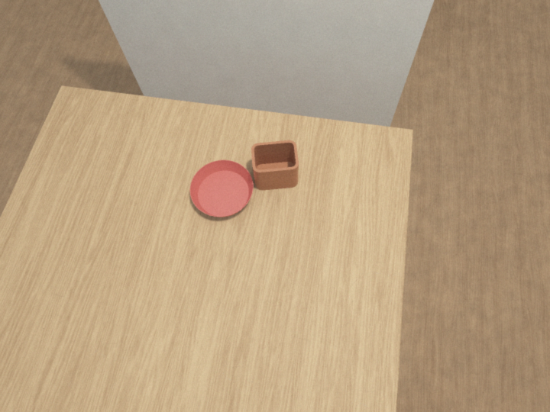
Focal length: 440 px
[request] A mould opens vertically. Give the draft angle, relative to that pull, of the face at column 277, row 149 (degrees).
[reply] 0
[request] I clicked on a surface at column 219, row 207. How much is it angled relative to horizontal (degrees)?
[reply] 0
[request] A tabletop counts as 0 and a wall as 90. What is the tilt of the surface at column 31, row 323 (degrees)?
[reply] 0
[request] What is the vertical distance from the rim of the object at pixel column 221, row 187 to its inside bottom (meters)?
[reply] 0.029
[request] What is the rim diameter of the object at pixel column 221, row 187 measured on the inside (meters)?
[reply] 0.145
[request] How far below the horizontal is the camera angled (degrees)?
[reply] 66
